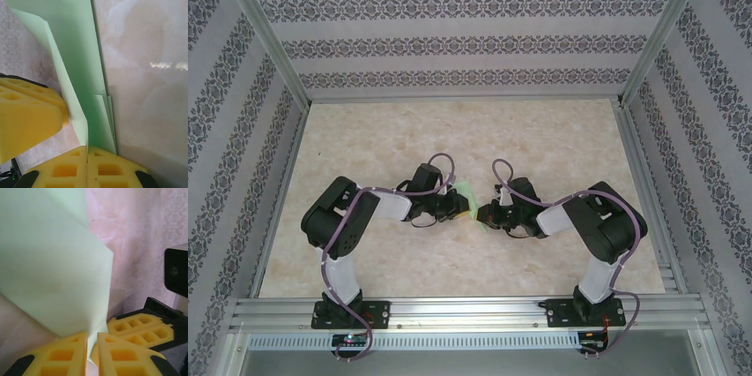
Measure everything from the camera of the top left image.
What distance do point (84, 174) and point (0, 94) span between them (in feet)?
0.188

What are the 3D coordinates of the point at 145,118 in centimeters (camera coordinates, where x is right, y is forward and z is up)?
(2.1, 6.3, -1.0)

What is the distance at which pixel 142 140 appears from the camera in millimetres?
66

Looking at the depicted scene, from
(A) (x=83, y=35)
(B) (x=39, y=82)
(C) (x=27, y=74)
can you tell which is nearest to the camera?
(A) (x=83, y=35)

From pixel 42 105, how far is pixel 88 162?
0.122 feet

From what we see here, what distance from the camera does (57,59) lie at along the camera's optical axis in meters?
0.092

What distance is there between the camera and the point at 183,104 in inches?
2.01

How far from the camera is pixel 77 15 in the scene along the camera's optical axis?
8.3cm

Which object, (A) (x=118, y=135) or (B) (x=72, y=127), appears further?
(B) (x=72, y=127)

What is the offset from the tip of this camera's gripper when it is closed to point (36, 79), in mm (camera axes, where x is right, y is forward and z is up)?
(-62, 80, 53)

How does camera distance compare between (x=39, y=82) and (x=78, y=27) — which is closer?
(x=78, y=27)

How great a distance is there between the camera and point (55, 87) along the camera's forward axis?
132mm

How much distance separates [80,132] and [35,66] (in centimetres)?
11.0

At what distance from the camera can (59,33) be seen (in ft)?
0.287

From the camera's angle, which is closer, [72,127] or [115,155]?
[115,155]

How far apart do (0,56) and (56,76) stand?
355 millimetres

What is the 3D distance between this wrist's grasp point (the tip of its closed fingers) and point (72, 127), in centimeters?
2.8

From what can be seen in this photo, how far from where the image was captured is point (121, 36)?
68 millimetres

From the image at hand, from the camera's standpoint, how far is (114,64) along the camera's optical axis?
7.4 cm

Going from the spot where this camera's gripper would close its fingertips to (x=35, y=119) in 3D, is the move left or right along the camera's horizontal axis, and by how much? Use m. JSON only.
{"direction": "left", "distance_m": 0.026}

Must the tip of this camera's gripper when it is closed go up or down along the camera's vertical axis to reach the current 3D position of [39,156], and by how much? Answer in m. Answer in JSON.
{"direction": "down", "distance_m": 0.048}

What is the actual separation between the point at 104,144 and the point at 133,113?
28 millimetres

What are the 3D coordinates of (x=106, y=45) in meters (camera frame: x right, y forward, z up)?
(0.006, 0.077, 0.024)

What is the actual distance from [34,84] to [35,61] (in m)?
0.061

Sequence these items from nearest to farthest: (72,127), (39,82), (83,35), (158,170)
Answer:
1. (158,170)
2. (83,35)
3. (72,127)
4. (39,82)

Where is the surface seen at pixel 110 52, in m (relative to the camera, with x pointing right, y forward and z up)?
(0.008, 0.075, 0.020)

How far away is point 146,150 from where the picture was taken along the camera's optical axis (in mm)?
65
